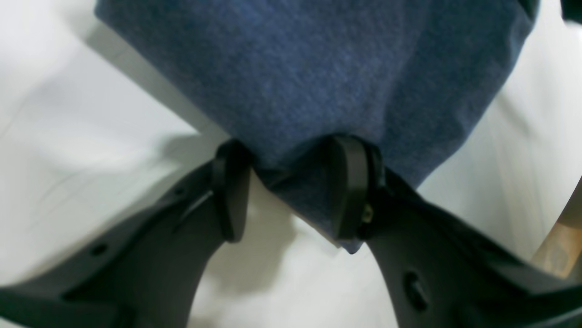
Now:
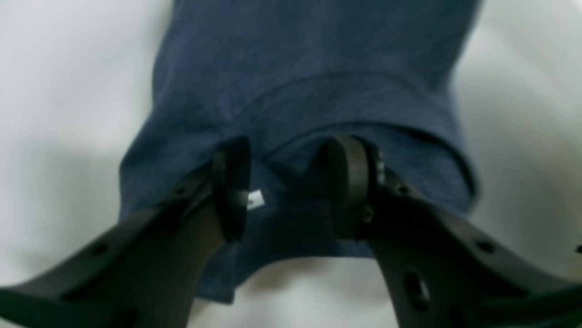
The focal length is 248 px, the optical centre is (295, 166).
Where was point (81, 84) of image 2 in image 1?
out of view
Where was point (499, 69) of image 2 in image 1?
[505, 93]
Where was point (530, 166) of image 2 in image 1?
[498, 196]
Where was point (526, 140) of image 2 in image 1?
[503, 170]
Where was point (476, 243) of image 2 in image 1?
on the gripper
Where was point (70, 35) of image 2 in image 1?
out of view
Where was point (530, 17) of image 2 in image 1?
[539, 59]
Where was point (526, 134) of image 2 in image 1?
[504, 164]
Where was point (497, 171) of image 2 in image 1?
[473, 191]
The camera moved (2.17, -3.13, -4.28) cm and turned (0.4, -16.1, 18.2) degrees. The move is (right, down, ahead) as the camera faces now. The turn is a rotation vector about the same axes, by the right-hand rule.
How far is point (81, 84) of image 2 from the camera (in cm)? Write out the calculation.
Same point in image 1: out of view, so can't triangulate
Estimated depth ≈ 15.2 cm
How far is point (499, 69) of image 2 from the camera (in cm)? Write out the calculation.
Same point in image 1: (505, 93)
Lens distortion: small
Corrected for the turn = (505, 93) rotated by (-0.4, 16.1, -18.2) degrees = (612, -26)
Shift in x = 612 − 499 = 113 px
Pixels from centre = 612 − 295 = 317 px
Depth = (focal length × move right − pixels from centre × move ahead) ÷ shift = (248 × 2.17 − 317 × (-4.28)) ÷ 113 = (538.16 − (-1356.76)) ÷ 113 = 1894.92 ÷ 113 = 16.8 cm
